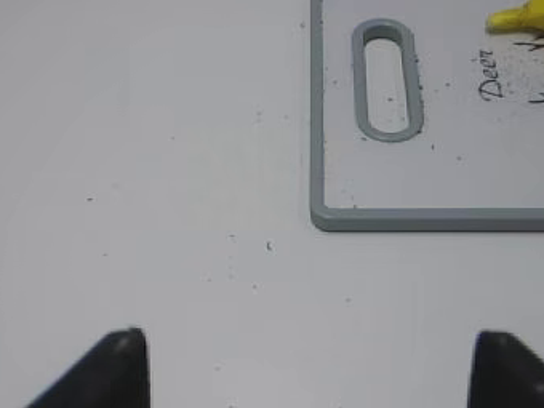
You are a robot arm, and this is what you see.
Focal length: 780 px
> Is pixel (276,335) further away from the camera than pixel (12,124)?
No.
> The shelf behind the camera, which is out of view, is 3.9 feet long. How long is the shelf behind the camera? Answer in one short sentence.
The shelf is 3.9 feet long.
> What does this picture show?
A white board with a grey edge, a handle slot and some black handwriting lies on a speckled white surface, with part of a yellow object on it and two dark gripper fingers at the bottom of the view.
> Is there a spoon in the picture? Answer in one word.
No
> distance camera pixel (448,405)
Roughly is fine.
35 centimetres.
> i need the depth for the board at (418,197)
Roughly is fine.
42 centimetres.
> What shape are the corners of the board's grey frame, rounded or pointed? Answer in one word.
Rounded
